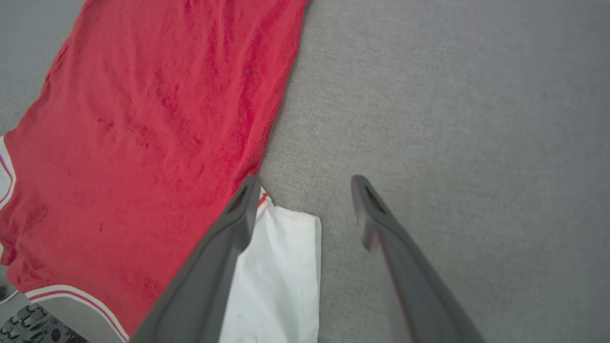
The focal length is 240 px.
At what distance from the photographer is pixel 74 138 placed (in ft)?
0.832

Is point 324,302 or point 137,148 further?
point 137,148

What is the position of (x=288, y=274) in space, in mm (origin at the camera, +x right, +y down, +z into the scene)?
(-13, 83, 182)

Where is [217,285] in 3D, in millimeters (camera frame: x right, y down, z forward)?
(-24, 32, 63)

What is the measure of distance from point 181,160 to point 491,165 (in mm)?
275

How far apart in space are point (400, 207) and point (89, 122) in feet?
1.116

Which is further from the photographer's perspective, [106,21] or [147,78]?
[106,21]

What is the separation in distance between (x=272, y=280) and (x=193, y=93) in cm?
19.9

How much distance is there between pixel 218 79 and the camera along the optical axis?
0.240 metres

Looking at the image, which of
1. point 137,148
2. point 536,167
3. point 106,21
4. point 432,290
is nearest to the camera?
point 432,290

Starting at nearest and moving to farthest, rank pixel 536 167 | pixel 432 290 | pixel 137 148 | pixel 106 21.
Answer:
pixel 432 290
pixel 536 167
pixel 137 148
pixel 106 21

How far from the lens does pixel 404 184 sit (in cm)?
19.0

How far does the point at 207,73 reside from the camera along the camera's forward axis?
24.5 cm

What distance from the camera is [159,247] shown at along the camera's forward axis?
0.211 metres

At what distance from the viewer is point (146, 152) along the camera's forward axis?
232 millimetres

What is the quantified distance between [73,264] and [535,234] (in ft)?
1.387

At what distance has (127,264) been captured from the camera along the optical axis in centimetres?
21.5

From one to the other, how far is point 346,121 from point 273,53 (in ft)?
0.356

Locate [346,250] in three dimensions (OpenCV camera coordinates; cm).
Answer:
(3.4, 6.6, 18.6)

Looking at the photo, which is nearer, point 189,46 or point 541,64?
point 541,64

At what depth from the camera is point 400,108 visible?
206mm

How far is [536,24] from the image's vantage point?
0.218m

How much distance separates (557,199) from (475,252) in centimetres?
8.0
